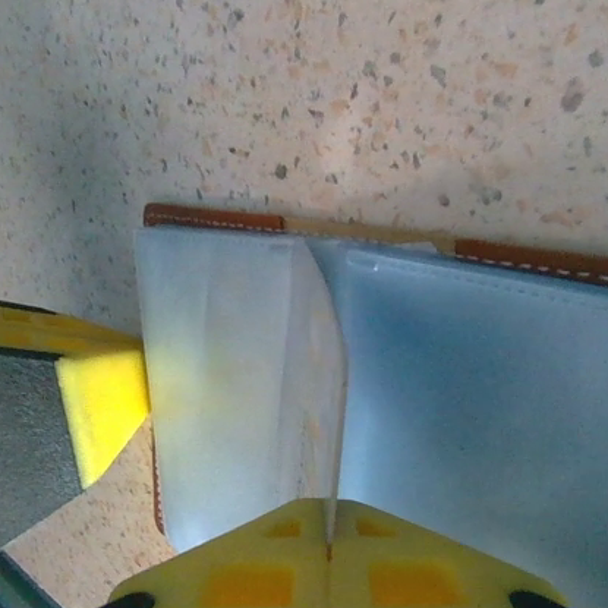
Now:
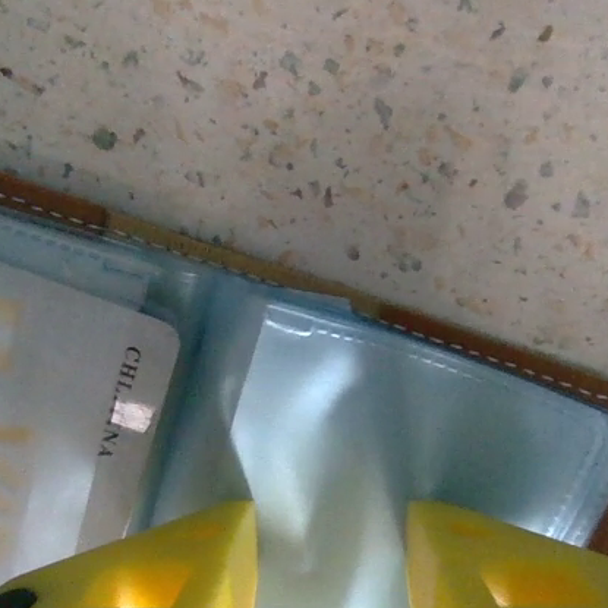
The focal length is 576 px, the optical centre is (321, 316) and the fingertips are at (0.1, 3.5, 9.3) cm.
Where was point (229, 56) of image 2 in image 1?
[333, 83]
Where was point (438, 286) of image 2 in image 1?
[521, 209]
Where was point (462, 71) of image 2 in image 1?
[491, 9]
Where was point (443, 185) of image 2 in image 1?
[501, 114]
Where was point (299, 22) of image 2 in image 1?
[368, 37]
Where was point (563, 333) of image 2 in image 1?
out of view
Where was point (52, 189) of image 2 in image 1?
[261, 215]
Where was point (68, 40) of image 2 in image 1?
[254, 116]
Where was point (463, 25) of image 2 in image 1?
out of view
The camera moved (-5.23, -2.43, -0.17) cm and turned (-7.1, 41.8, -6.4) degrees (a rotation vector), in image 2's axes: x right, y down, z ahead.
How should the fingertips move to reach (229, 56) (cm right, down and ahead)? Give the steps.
Same point in image 1: (333, 83)
Lens distortion: small
Without the rotation = (333, 83) rotated by (7.1, -41.8, 6.4) degrees = (-143, -122)
Disparity in x = -143 − 229 = -372 px
Pixels from centre = -143 − 321 = -464 px
Depth = (focal length × move right − pixels from centre × move ahead) / disparity = (576 × (-5.23) − (-464) × (-0.17)) / (-372) = (-3012.48 − 78.88) / (-372) = -3091.36 / (-372) = 8.3 cm
Right of the camera = (x − centre x) × depth / focal length = (229 − 321) × 8.3 / 576 = -1.3 cm
Down from the camera = (y − centre y) × depth / focal length = (56 − 316) × 8.3 / 576 = -3.7 cm
Offset = (right, down, depth) − fingertips = (-1.3, -3.7, 8.3) − (0.1, 3.5, 9.3) = (-1.4, -7.2, -1.0) cm
If I closed now, would that point be between the fingertips? no
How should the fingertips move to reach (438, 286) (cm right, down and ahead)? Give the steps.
Same point in image 1: (521, 209)
Lens distortion: small
Without the rotation = (521, 209) rotated by (7.1, -41.8, 6.4) degrees = (97, 127)
Disparity in x = 97 − 438 = -341 px
Pixels from centre = 97 − 321 = -224 px
Depth = (focal length × move right − pixels from centre × move ahead) / disparity = (576 × (-5.23) − (-224) × (-0.17)) / (-341) = (-3012.48 − 38.08) / (-341) = -3050.56 / (-341) = 8.9 cm
Right of the camera = (x − centre x) × depth / focal length = (438 − 321) × 8.9 / 576 = 1.8 cm
Down from the camera = (y − centre y) × depth / focal length = (286 − 316) × 8.9 / 576 = -0.5 cm
Offset = (right, down, depth) − fingertips = (1.8, -0.5, 8.9) − (0.1, 3.5, 9.3) = (1.7, -4.0, -0.4) cm
If I closed now, would that point be between the fingertips? no
